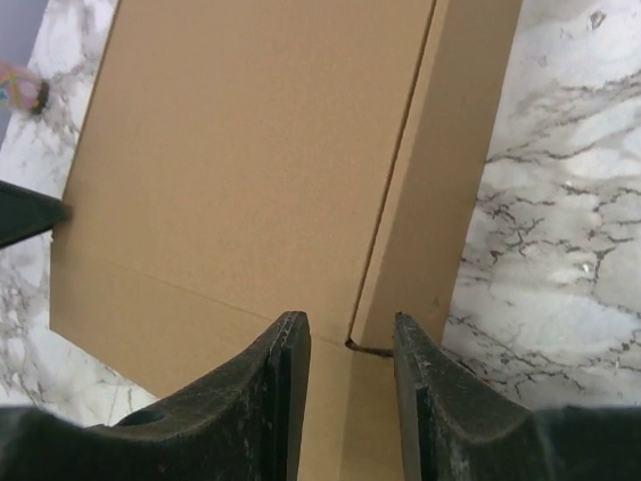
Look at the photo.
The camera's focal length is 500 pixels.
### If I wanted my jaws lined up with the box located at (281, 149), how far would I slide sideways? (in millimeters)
left 30

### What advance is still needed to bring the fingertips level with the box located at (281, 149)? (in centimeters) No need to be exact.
8

